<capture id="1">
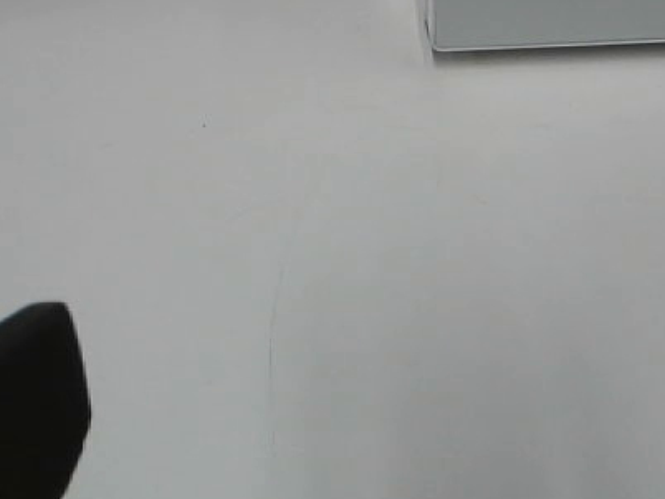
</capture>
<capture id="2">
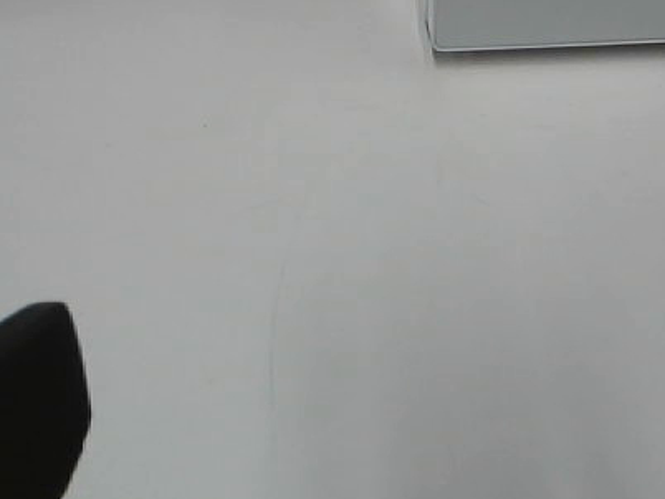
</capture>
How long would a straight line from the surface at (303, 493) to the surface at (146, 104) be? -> 271 millimetres
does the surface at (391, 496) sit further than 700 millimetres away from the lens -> no
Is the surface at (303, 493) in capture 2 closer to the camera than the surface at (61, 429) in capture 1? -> no
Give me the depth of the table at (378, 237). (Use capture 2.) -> 450 millimetres
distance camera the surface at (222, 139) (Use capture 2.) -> 502 millimetres
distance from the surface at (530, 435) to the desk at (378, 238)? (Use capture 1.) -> 133 millimetres
